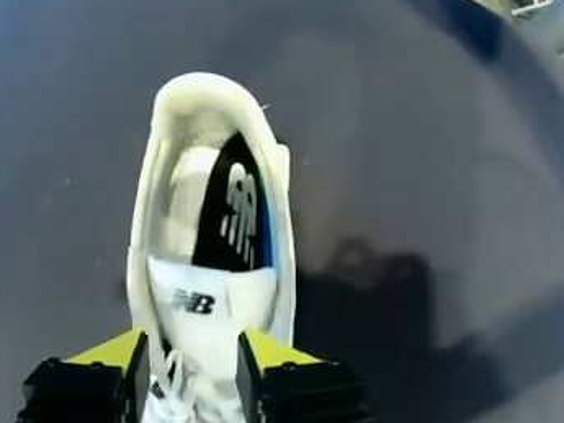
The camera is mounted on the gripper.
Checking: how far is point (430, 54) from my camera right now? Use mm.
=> Point (430, 54) sits about 278 mm away.
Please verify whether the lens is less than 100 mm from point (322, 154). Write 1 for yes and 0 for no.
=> 0
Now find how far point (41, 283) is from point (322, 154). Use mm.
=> About 245 mm apart.
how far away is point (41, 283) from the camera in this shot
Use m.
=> Its depth is about 0.223 m.
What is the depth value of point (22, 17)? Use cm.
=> Its depth is about 23.8 cm.
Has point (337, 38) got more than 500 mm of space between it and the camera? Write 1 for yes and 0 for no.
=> 0
